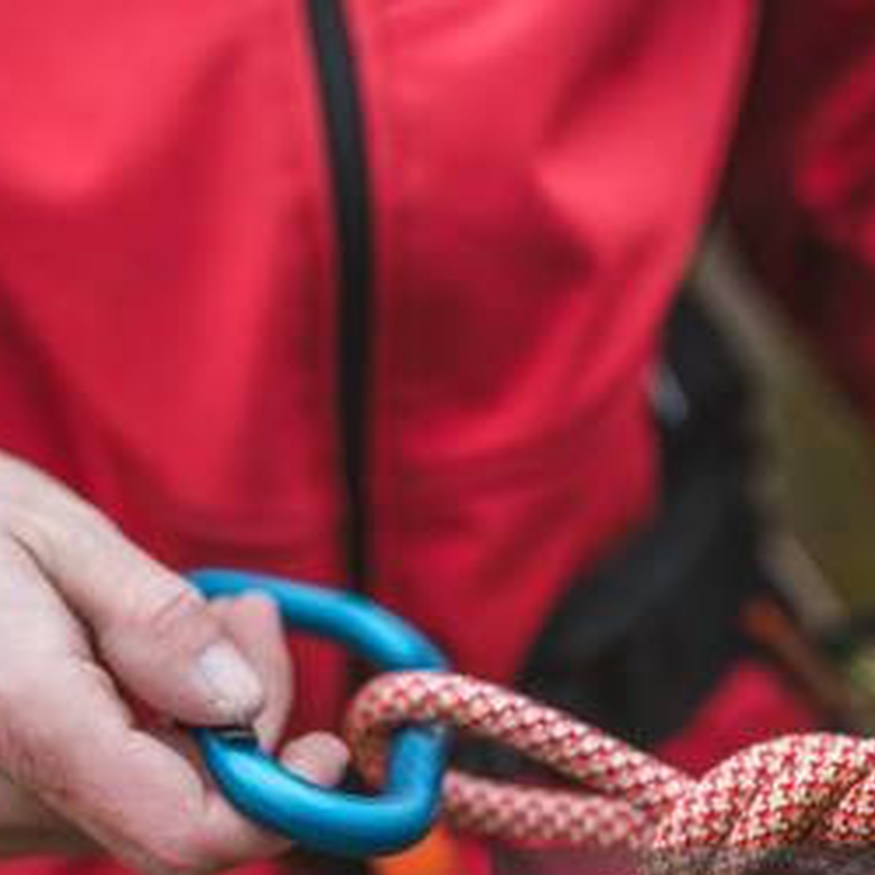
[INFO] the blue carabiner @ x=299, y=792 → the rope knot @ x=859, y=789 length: 13 centimeters
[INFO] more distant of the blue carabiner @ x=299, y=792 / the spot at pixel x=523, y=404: The spot at pixel x=523, y=404
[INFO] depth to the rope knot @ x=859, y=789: 66 centimeters
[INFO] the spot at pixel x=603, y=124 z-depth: 82 centimeters
